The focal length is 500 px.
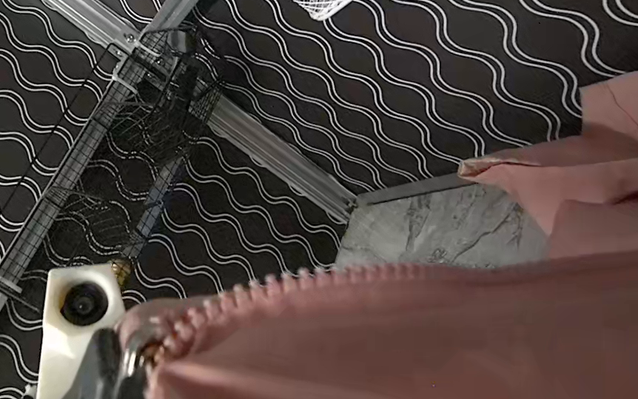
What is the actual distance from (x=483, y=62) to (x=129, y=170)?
0.445m

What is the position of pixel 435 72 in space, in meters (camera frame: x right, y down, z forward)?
(0.119, -0.134, 0.606)

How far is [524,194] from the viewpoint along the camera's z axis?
1.685 feet

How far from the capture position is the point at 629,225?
40.4 cm

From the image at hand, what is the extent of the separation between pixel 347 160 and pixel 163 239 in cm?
29.8

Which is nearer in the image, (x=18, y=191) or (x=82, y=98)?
(x=18, y=191)

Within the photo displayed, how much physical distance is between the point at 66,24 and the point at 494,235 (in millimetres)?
593

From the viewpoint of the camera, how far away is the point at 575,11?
498mm

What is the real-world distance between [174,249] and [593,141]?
18.84 inches

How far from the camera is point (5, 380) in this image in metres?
0.539

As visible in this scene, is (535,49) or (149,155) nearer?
(535,49)

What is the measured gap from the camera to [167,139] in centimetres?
64.0

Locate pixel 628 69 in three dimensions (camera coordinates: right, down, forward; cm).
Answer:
(25.3, -11.2, 53.2)

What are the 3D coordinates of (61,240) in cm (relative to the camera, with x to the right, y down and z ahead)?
(-33.2, 5.7, 59.8)

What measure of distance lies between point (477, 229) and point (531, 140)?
0.365 ft

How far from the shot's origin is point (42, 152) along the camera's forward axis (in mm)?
593

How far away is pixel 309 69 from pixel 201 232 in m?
0.269

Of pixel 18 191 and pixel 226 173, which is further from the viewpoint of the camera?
pixel 226 173

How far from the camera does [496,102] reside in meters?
0.614

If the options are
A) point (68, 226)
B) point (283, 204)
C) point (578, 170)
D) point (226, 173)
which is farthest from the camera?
point (283, 204)

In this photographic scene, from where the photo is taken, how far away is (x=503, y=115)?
2.056ft

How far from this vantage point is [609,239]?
16.01 inches

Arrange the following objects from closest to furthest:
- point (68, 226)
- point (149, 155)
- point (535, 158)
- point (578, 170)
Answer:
point (578, 170) < point (535, 158) < point (68, 226) < point (149, 155)
